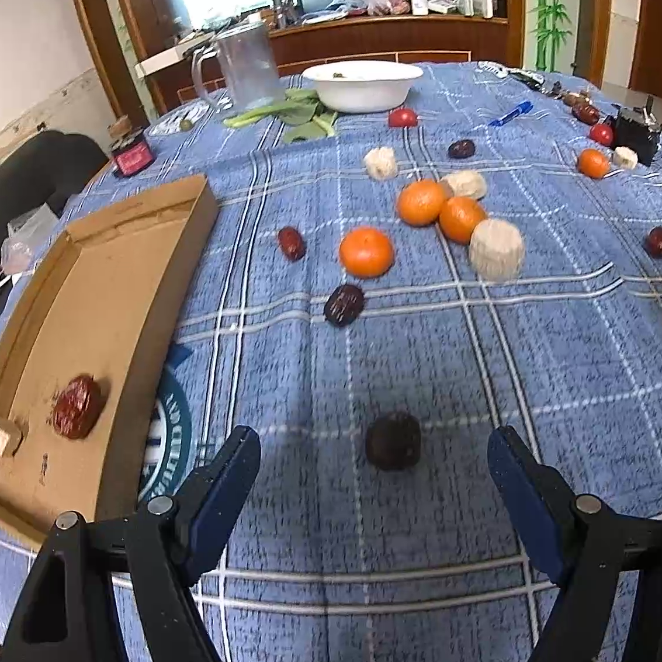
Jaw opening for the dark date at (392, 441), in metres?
0.024m
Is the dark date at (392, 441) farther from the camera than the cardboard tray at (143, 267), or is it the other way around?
The cardboard tray
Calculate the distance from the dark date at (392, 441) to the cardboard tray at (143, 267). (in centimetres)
25.6cm
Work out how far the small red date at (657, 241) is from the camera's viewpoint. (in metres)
0.207m
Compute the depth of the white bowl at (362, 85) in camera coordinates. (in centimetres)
33.8cm
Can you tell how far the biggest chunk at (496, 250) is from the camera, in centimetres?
19.4cm
